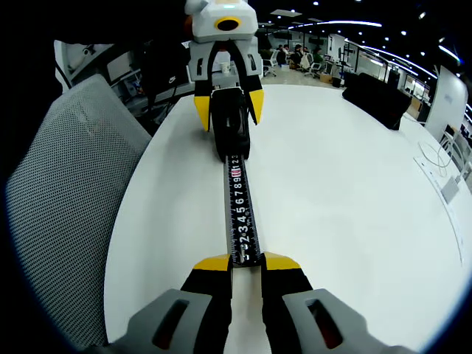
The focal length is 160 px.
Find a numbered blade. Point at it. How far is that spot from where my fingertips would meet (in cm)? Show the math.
Where the fingertips would meet: at (247, 252), depth: about 12.5 cm
Numbered blade: at (241, 223), depth: about 13.9 cm
Forward = object depth - fingertip depth = 13.9 - 12.5 = 1.4 cm
Right of the fingertips: about -0.5 cm
Down from the fingertips: about -2.4 cm
Total distance = sqrt(forward^2 + right^2 + down^2) = sqrt(1.4^2 + (-0.5)^2 + (-2.4)^2) = 2.8 cm
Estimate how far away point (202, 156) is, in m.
0.222
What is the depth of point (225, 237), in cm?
14.0
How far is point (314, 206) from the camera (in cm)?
15.4
